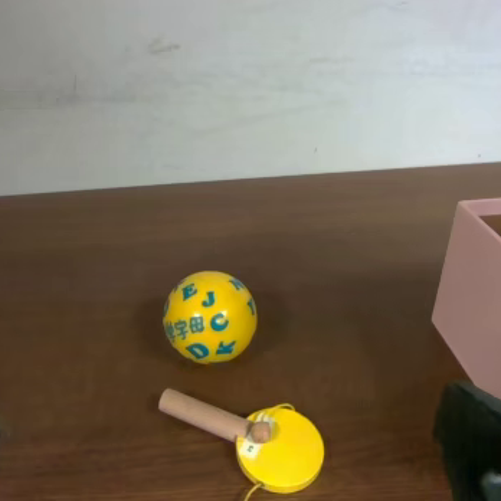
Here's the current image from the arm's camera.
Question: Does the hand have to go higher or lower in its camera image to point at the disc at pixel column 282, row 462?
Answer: In my own camera frame, to point at the disc at pixel column 282, row 462 I have to go down.

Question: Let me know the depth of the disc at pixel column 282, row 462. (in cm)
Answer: From the viewpoint of this photo, the disc at pixel column 282, row 462 is 25.6 cm away.

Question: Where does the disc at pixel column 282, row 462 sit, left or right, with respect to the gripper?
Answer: With respect to the fingers, the disc at pixel column 282, row 462 is located on the right.

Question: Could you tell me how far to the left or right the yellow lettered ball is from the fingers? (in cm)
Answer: Laterally, the yellow lettered ball lies away from the gripper tips by 0.7 cm to the left.

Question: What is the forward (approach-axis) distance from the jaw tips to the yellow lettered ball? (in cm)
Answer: Projected onto the approach axis, the distance from the fingertips to the yellow lettered ball comes to 19.6 cm.

